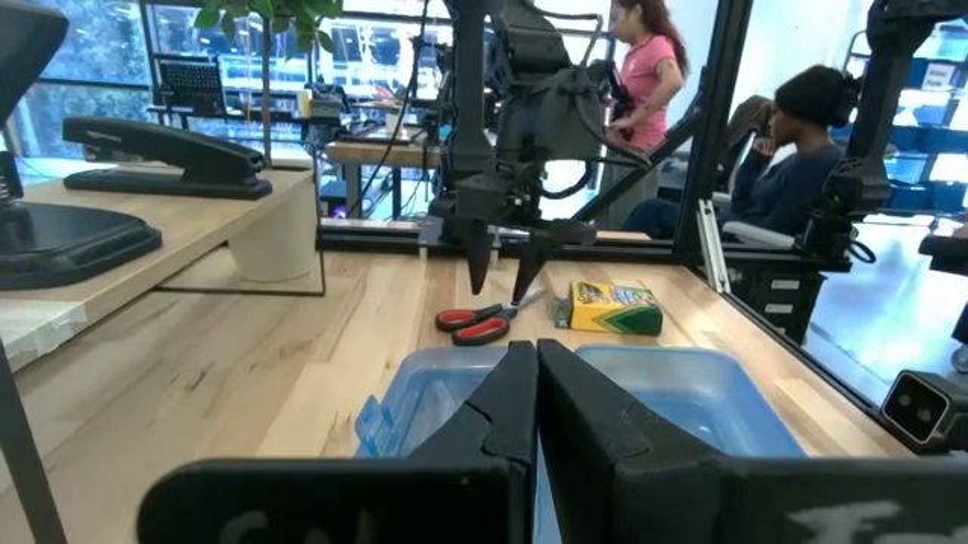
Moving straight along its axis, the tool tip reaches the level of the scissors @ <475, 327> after 37.5 cm.
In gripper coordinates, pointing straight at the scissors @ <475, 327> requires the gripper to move down.
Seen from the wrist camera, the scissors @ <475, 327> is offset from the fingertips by 2.5 cm to the left.
